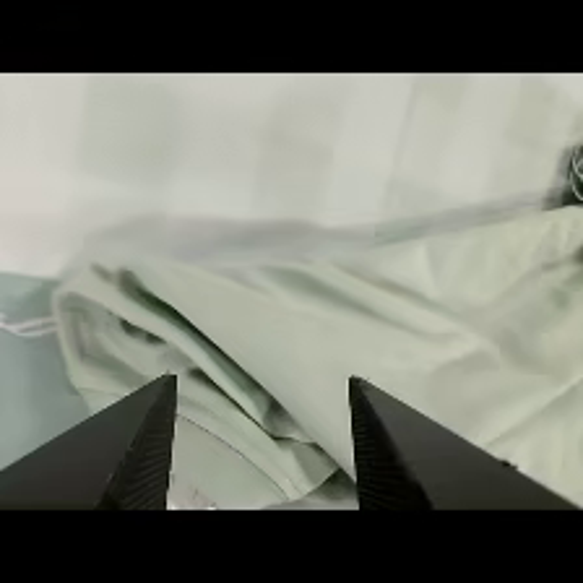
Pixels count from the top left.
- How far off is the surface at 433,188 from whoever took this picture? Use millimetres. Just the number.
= 343
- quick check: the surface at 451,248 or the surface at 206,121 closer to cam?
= surface at 206,121
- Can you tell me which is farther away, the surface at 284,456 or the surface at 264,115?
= surface at 284,456
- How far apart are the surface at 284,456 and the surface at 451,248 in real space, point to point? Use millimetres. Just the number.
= 153
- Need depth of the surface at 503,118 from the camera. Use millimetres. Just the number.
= 360
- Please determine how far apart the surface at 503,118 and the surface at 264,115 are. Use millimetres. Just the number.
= 164
